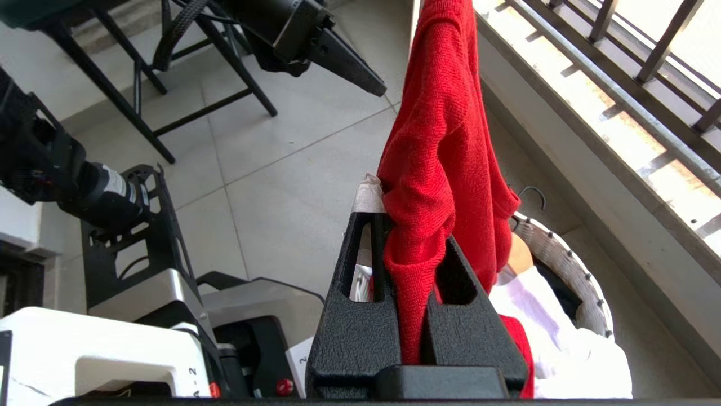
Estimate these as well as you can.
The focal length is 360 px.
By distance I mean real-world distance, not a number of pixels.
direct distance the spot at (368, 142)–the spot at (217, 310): 66 centimeters
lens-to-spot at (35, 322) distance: 29 centimeters
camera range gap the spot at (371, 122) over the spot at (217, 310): 46 centimeters
